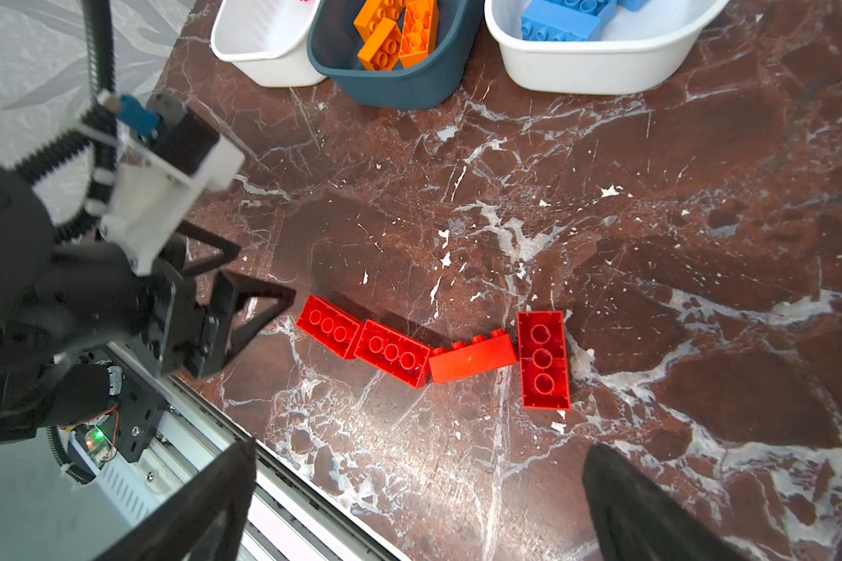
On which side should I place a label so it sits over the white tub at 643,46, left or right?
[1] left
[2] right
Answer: 2
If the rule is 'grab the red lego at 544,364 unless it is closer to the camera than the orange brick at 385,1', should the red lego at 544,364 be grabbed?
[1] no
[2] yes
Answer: 1
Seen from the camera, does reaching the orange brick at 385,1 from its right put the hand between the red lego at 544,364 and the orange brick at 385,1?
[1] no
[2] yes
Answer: 2
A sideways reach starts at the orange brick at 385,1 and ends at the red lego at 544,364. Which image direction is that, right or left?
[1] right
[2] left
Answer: 1
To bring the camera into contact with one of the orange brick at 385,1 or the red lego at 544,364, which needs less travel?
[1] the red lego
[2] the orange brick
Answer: 1
